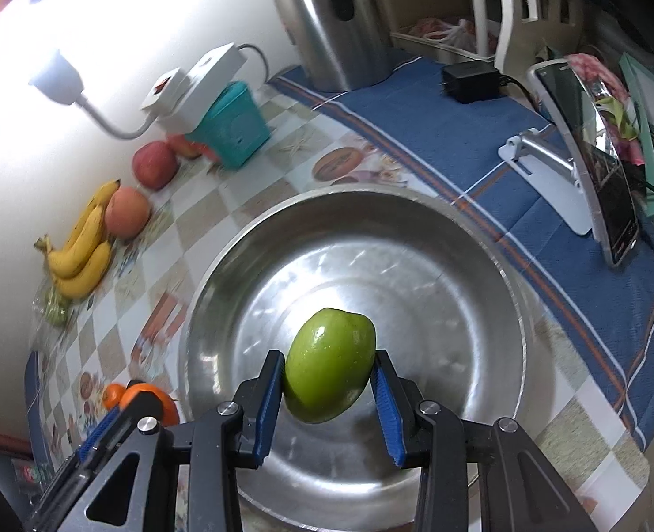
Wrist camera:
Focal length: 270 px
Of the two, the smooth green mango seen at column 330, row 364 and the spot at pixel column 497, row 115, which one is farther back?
The spot at pixel column 497, row 115

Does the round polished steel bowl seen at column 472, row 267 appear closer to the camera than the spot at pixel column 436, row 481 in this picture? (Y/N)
N

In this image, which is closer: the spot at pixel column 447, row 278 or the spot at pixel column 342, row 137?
The spot at pixel column 447, row 278

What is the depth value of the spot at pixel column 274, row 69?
15.0 inches

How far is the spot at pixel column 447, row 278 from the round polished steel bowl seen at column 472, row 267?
0.8 inches

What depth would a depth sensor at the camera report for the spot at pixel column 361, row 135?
9.9 inches

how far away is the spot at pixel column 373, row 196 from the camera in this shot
6.9 inches

